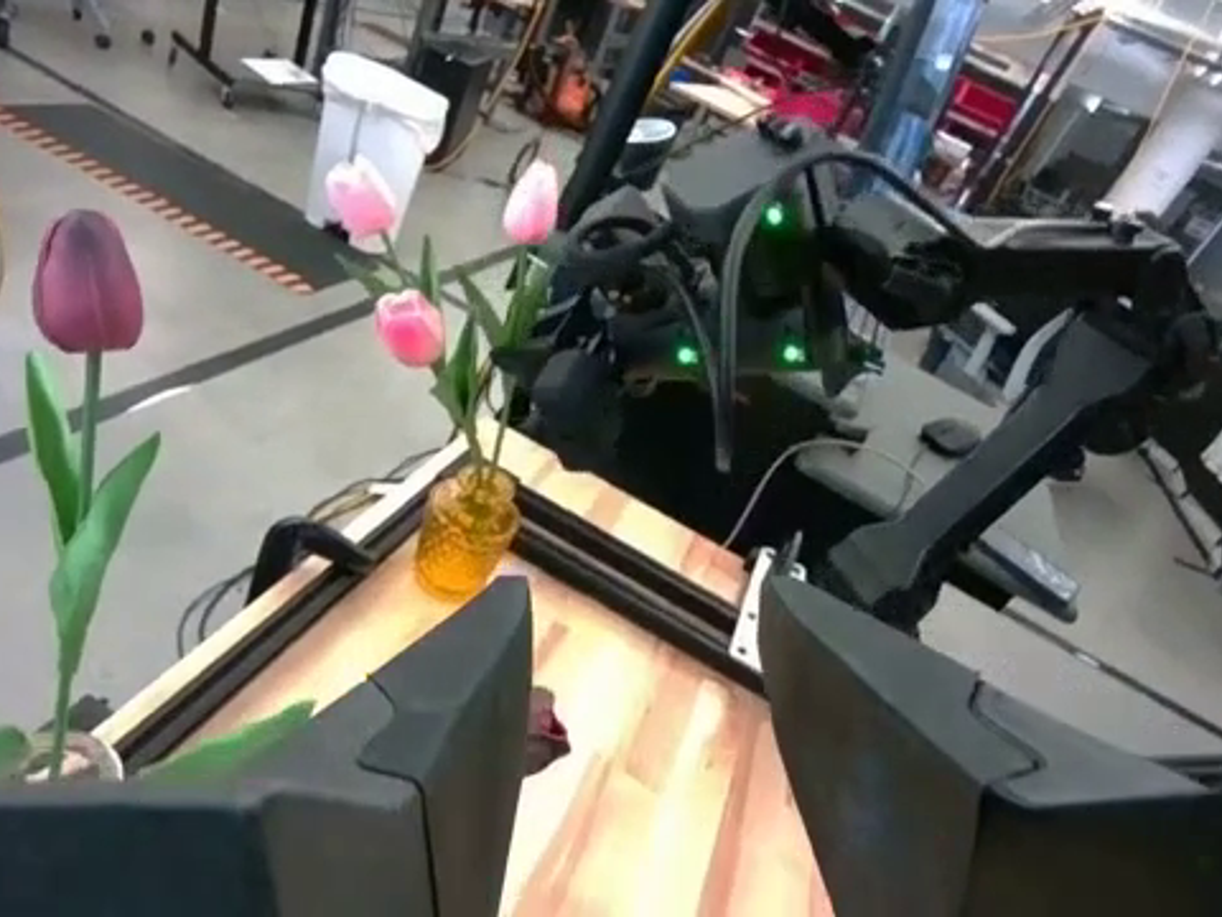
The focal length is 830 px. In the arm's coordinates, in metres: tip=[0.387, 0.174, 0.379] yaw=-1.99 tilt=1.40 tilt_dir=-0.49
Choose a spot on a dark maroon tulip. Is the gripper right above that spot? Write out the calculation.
Dark maroon tulip: pixel (85, 291)
Spot straight below the gripper: below the picture
Gap right in the picture ≈ -0.153 m
Gap up in the picture ≈ 0.171 m
Picture right, in the arm's axes = (cos(yaw), sin(yaw)) = (cos(-1.99), sin(-1.99)) = (-0.407, -0.913)
Picture up, in the arm's axes = (-sin(yaw), cos(yaw)) = (0.913, -0.407)
Move = gap right · picture right + gap up · picture up = -0.153 · (-0.407, -0.913) + 0.171 · (0.913, -0.407) = (0.218, 0.070) m
Goal = tip + move = (0.387, 0.174) + (0.218, 0.070) = (0.605, 0.244) m
Distance to move = √(0.218² + 0.070²) = 0.229 m
Lined up (within 0.02 m)? 0.229 ≥ 0.02, so no
